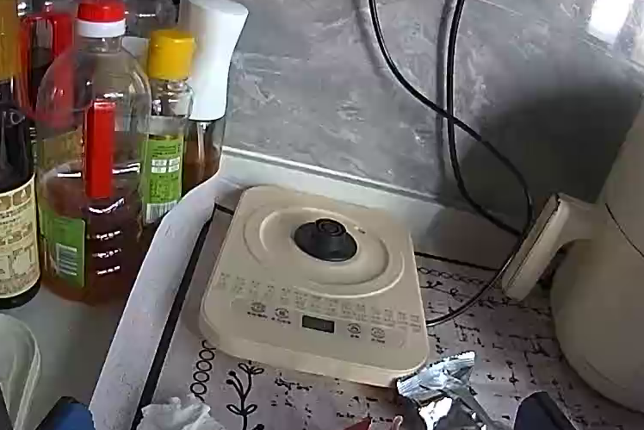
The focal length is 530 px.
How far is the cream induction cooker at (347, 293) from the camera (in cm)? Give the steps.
Actual size ≈ 17.0 cm
Edge pixels: (216, 262), (422, 311)
Size in pixels = √((422 − 216)² + (311 − 262)²) = 212 px
Distance = focal length × actual size / size in pixels = 530 × 17.0 / 212 = 42.5 cm
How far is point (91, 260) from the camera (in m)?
0.362
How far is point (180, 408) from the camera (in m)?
0.302
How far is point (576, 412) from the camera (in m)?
0.397
